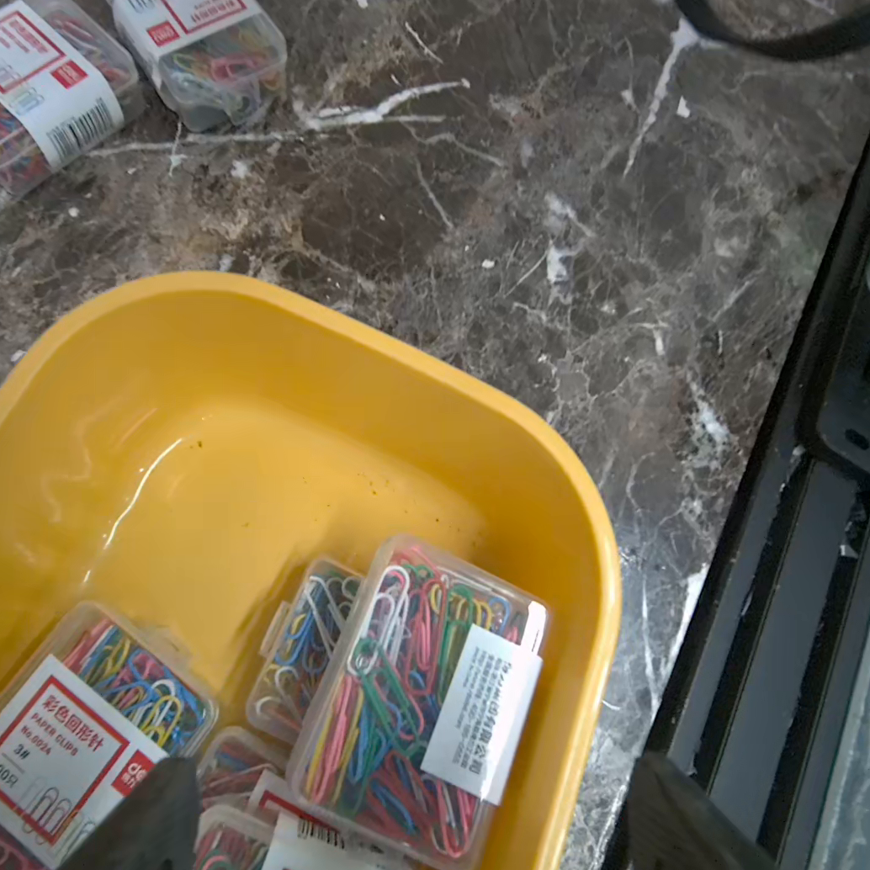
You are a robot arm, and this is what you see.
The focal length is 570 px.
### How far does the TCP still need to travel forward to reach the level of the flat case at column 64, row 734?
about 45 millimeters

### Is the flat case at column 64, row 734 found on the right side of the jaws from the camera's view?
no

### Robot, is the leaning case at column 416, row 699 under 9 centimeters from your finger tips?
yes

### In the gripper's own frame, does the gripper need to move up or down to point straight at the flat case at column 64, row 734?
down

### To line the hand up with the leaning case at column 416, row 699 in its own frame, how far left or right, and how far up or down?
right by 1 millimeter and down by 27 millimeters

